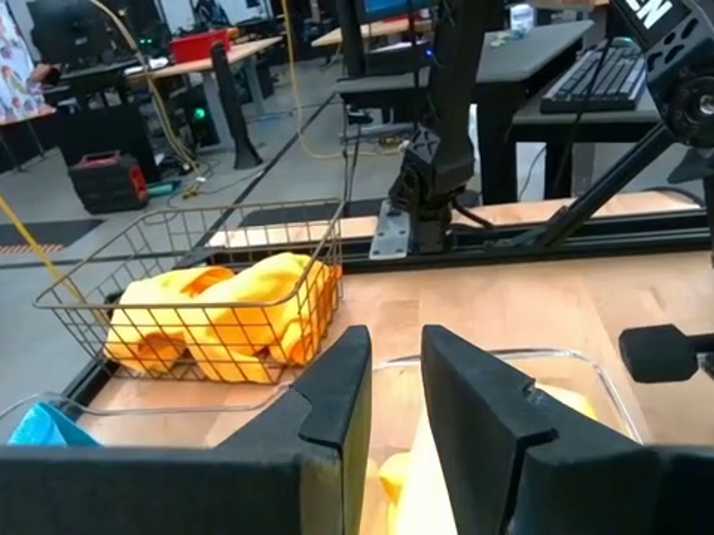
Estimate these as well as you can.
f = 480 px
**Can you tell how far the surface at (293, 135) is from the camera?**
Approximately 4466 mm

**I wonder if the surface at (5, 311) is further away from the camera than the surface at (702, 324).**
Yes

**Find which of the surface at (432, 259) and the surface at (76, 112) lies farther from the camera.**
The surface at (76, 112)

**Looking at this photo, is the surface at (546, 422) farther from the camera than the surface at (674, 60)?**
No

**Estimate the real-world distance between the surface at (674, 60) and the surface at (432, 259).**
Approximately 363 mm

